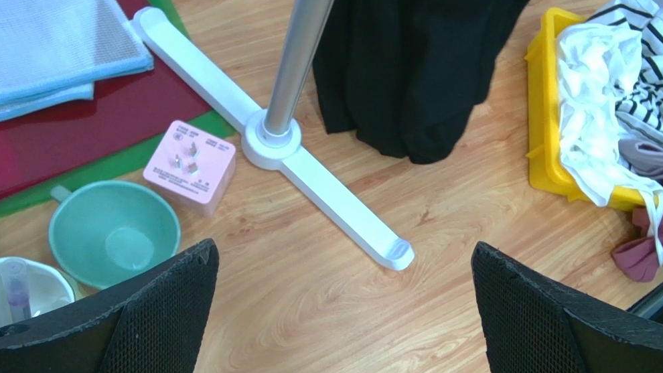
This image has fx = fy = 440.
Input: Find the distance between the spot at pixel column 299, row 293 and the camera.
a: 652 mm
b: 420 mm
Output: b
Input: Find the distance between the spot at pixel column 256, row 43 and the camera.
a: 791 mm
b: 503 mm
Output: b
Input: Find the distance between the spot at pixel column 7, row 9 and the camera.
a: 796 mm
b: 426 mm
c: 1489 mm
Output: b
Input: Find the distance between the spot at pixel column 85, row 137 and the camera.
a: 418 mm
b: 192 mm
Output: a
Input: Find the distance between the spot at pixel column 608, row 103 and the camera.
a: 250 mm
b: 484 mm
Output: b
Input: Find the distance between the spot at pixel column 27, row 290 and the camera.
a: 78 mm
b: 289 mm
c: 41 mm
d: 150 mm
Output: b
